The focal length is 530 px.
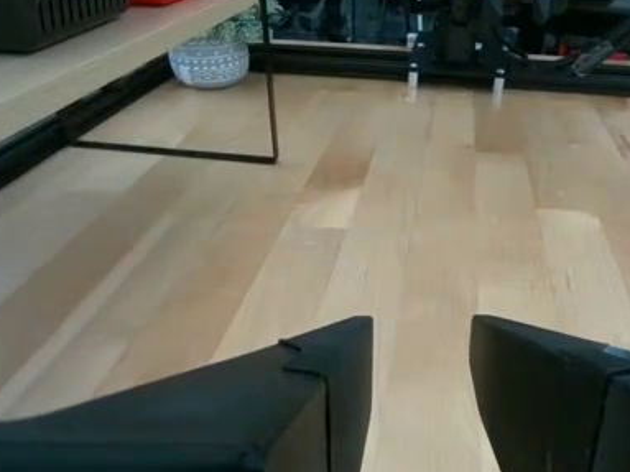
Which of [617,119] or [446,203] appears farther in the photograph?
[617,119]

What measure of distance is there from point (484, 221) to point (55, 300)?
300 millimetres

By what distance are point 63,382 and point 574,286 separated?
0.30m

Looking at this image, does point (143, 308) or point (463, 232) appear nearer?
point (143, 308)

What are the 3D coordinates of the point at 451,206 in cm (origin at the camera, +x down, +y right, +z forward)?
(-2.4, 11.2, 42.7)

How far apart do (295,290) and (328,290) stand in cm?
2.0

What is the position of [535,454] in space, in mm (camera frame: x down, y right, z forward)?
(31, 31, 71)

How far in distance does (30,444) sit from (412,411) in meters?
0.23

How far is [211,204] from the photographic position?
0.43m

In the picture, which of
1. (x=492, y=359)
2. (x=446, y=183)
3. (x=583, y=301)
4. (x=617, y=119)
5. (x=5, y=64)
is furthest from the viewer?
(x=617, y=119)

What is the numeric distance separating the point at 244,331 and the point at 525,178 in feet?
1.00

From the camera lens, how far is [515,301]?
0.32 meters

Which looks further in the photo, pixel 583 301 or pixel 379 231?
pixel 379 231

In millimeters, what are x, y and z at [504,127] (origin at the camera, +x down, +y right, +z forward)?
(-121, 211, 576)

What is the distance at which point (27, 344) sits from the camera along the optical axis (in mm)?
300

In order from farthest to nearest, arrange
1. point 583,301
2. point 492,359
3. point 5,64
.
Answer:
point 583,301
point 5,64
point 492,359

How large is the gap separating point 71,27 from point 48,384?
0.17 m

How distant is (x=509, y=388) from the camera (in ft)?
0.27

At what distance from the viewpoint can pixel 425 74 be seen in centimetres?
69.8

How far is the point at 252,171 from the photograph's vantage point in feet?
1.59

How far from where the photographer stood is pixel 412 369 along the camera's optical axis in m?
0.27

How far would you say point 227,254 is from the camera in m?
0.37

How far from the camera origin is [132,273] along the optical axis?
0.35 metres
